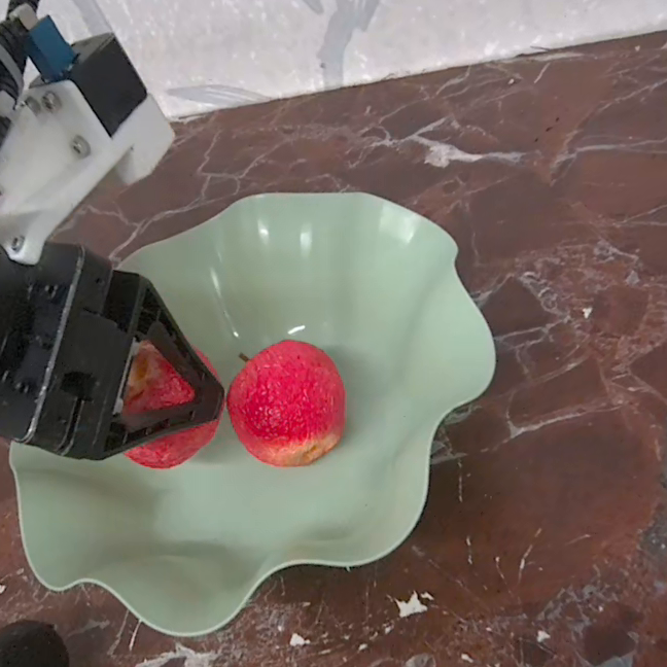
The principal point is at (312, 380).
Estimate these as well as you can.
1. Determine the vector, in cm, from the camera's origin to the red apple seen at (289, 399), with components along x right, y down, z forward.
[-0.2, 0.2, 31.1]
